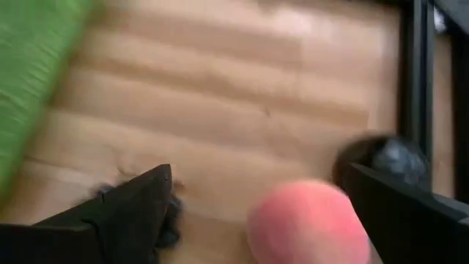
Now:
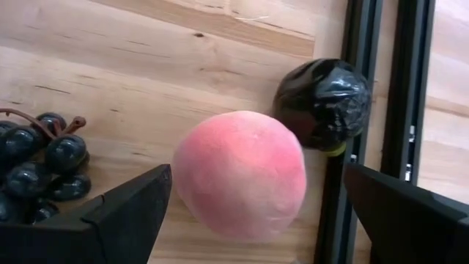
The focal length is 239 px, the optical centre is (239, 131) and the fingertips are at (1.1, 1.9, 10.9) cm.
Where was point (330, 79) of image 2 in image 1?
[386, 152]
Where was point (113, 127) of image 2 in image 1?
[203, 190]
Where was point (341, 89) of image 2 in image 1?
[396, 161]
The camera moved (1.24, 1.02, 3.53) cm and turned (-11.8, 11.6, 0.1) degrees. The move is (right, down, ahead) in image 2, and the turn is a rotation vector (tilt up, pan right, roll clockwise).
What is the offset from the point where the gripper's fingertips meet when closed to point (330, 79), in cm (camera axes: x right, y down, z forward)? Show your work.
Match in image 1: (386, 152)
Lens distortion: small
With the camera's turn undone = (386, 152) rotated by (11.8, -11.6, -0.1) degrees = (326, 103)
Shift in y = 103 - 79 = 24 px
Pixels from centre = 103 - 131 = -28 px
Depth = (focal length * move down - pixels from centre * move ahead) / shift = (239 * 1.02 - (-28) * 3.53) / 24 = (243.78 - (-98.84)) / 24 = 342.62 / 24 = 14.3 cm
Right of the camera = (x - centre x) * depth / focal length = (330 - 239) * 14.3 / 239 = 5.4 cm
Down from the camera = (y - centre y) * depth / focal length = (79 - 131) * 14.3 / 239 = -3.1 cm
Offset = (right, down, depth) - fingertips = (5.4, -3.1, 14.3) - (1.1, 1.9, 10.9) = (4.3, -5.0, 3.4) cm
Is that point where the fingertips would close? no
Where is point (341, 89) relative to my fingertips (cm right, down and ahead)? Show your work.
Match in image 1: (396, 161)
Lens distortion: small
With the camera's turn undone = (396, 161) rotated by (11.8, -11.6, -0.1) degrees = (334, 111)
Shift in y = 111 - 89 = 22 px
Pixels from centre = 111 - 131 = -20 px
Depth = (focal length * move down - pixels from centre * move ahead) / shift = (239 * 1.02 - (-20) * 3.53) / 22 = (243.78 - (-70.6)) / 22 = 314.38 / 22 = 14.3 cm
Right of the camera = (x - centre x) * depth / focal length = (341 - 239) * 14.3 / 239 = 6.1 cm
Down from the camera = (y - centre y) * depth / focal length = (89 - 131) * 14.3 / 239 = -2.5 cm
Offset = (right, down, depth) - fingertips = (6.1, -2.5, 14.3) - (1.1, 1.9, 10.9) = (5.0, -4.4, 3.4) cm
Is that point where the fingertips would close? no
